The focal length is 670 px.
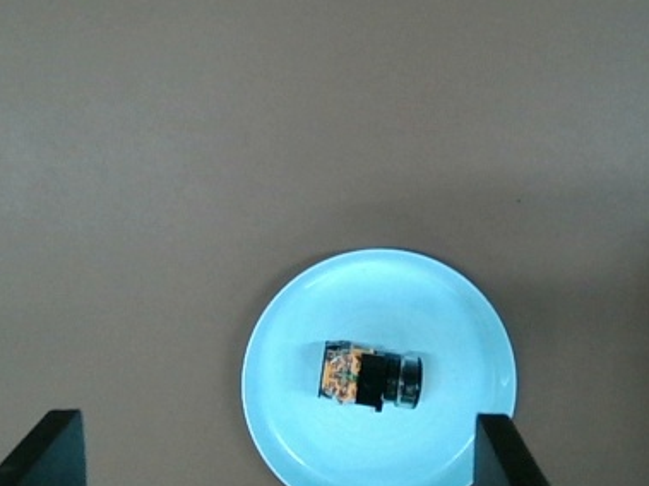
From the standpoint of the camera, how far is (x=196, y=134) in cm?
45.5

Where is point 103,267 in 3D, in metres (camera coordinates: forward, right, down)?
(0.463, -0.154, 0.017)

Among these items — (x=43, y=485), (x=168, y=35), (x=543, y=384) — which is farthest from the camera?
(x=543, y=384)

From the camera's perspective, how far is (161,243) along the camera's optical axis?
463 millimetres

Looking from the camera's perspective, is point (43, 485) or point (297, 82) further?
point (297, 82)

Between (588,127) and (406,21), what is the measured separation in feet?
0.48

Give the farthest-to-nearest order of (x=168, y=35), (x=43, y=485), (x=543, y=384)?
1. (x=543, y=384)
2. (x=168, y=35)
3. (x=43, y=485)

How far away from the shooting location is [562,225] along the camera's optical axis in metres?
0.47

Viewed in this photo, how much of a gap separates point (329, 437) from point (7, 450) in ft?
0.75

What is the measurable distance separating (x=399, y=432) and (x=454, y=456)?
41mm

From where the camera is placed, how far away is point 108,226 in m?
0.46

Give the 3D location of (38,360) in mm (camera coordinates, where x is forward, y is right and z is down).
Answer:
(469, -201, 82)

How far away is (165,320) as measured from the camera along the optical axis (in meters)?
0.47

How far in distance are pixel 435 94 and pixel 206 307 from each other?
0.715ft

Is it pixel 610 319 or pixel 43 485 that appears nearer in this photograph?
pixel 43 485

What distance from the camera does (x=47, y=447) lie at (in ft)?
0.44

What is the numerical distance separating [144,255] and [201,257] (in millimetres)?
39

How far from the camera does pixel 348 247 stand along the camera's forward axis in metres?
0.47

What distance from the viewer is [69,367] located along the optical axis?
0.47 metres

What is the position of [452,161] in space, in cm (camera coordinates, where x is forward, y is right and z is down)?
(46.1, 8.9, -5.7)

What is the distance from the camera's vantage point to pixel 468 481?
1.524 ft

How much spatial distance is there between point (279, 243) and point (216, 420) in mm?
133
